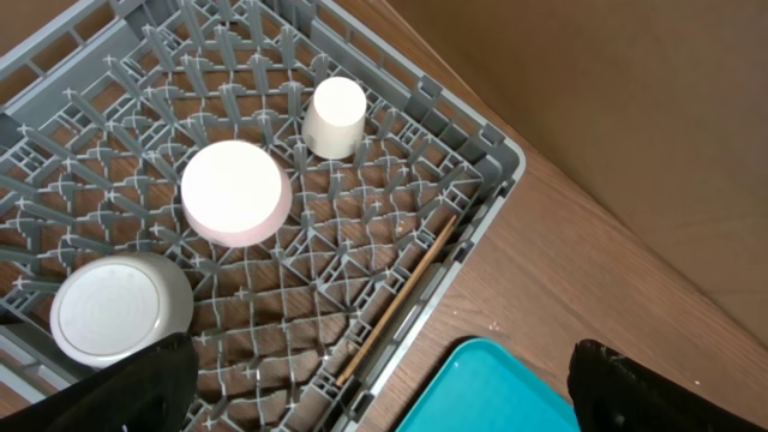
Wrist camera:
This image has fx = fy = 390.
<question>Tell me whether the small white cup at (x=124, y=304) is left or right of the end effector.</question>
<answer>Left.</answer>
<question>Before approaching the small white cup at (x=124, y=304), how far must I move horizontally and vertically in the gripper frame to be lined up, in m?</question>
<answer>Left 0.237 metres and down 0.154 metres.</answer>
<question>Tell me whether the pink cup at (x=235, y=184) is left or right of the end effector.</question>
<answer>Left.</answer>
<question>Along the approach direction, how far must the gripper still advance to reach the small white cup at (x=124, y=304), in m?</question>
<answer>0.210 metres.</answer>
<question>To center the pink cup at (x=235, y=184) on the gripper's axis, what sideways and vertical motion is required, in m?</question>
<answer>Left 0.153 metres and down 0.074 metres.</answer>
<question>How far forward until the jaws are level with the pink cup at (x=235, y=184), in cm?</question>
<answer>30.3 centimetres.</answer>
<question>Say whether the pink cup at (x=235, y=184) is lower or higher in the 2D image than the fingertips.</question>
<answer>Higher.</answer>
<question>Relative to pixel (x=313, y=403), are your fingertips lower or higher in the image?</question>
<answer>Higher.</answer>
